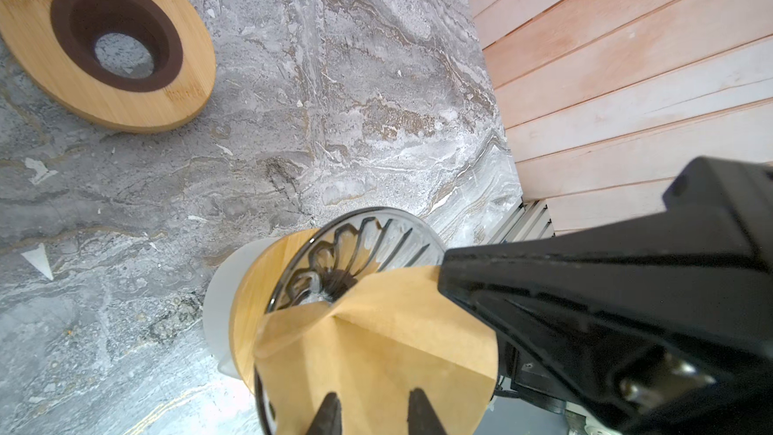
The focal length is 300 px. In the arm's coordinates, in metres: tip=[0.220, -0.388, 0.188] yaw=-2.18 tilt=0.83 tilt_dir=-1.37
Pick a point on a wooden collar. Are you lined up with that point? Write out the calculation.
Wooden collar: pixel (253, 304)
Spot straight below the gripper: (236, 325)
Error right in the image ~ -0.016 m (measured parallel to the ground, though from here the point appears right of the landing spot)
Error up in the image ~ 0.026 m
Image right, in the arm's axes = (cos(yaw), sin(yaw)) = (cos(-2.18), sin(-2.18)) = (-0.572, -0.820)
Image up, in the arm's axes = (-sin(yaw), cos(yaw)) = (0.820, -0.572)
Move = error right * image right + error up * image up = -0.016 * (-0.572, -0.820) + 0.026 * (0.820, -0.572) = (0.030, -0.002) m
Goal = tip + move = (0.220, -0.388) + (0.030, -0.002) = (0.250, -0.390) m
Distance to move = sqrt(0.030**2 + (-0.002)**2) = 0.030 m
Lined up (within 0.02 m)? 0.030 >= 0.02, so no
